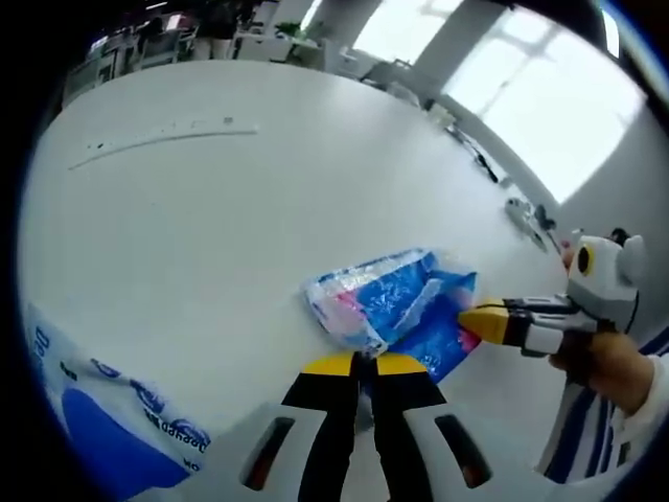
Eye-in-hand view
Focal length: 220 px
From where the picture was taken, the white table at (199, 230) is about 0.132 meters away.
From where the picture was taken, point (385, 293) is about 0.145 meters away.
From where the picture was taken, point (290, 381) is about 0.110 meters away.
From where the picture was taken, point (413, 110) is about 0.786 meters away.
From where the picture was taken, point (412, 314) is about 0.140 meters away.
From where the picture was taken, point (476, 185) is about 0.505 meters away.
